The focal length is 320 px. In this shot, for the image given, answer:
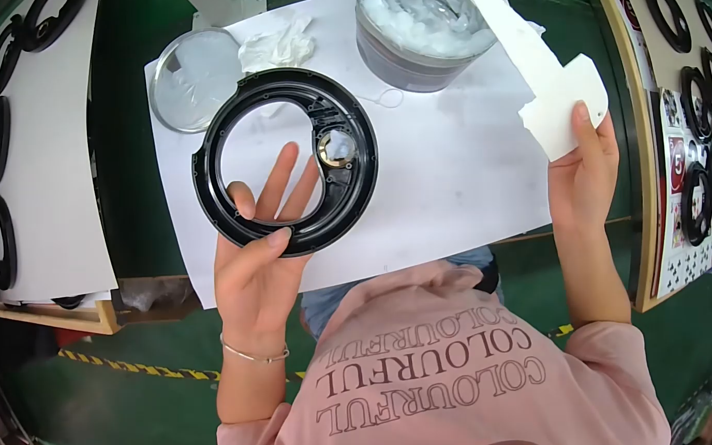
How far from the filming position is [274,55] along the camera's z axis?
0.286m

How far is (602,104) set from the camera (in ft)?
0.628

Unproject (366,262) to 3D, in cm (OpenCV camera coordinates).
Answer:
(1.2, 4.3, 34.6)

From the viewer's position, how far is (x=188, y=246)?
13.49 inches

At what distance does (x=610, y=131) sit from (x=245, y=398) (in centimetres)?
43.9

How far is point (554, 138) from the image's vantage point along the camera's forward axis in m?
0.220

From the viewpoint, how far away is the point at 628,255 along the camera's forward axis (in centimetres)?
34.8

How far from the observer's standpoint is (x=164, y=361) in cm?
113.5

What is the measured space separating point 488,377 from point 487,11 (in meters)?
0.266

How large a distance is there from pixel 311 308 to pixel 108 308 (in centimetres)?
32.4

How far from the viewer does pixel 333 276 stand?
349mm

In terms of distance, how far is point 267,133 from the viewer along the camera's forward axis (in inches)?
12.84

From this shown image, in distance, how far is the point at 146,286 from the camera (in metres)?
0.796

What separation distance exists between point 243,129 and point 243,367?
24.5 cm

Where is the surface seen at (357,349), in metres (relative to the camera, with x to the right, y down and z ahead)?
(0.002, 0.111, 0.264)

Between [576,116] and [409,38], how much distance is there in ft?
0.484

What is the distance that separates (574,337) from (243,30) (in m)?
0.509

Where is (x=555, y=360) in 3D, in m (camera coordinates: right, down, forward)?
(0.161, 0.110, 0.201)
